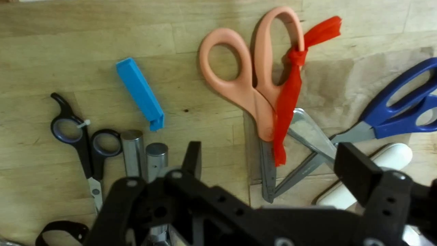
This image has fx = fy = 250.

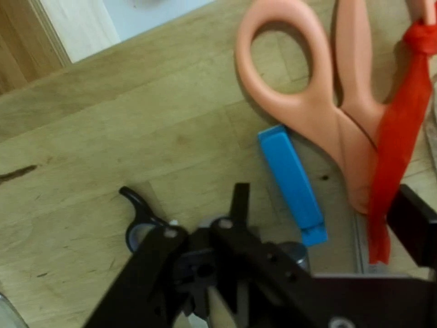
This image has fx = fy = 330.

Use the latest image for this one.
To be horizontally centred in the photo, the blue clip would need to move left.
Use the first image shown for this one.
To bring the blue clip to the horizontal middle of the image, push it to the right.
